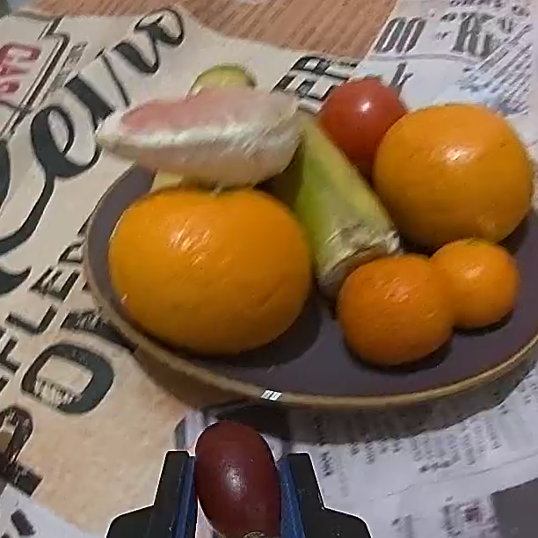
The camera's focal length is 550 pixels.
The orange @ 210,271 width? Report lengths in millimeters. 62 millimeters.
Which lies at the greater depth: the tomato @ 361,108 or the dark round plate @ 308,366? The tomato.
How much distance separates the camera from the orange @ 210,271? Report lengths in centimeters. 15.1 centimeters.
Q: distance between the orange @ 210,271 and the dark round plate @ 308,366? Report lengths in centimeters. 4.6 centimeters.
